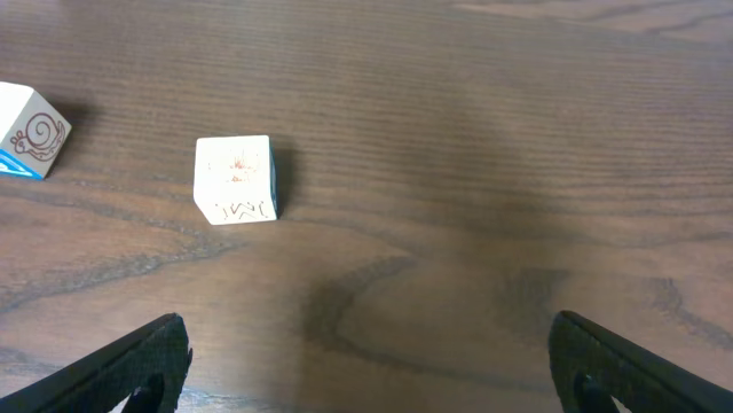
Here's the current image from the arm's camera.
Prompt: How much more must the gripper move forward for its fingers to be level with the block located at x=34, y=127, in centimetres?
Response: The block located at x=34, y=127 is 8.6 centimetres ahead.

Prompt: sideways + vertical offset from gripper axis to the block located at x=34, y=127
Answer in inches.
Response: It's 5.6 inches to the left and 1.4 inches up.

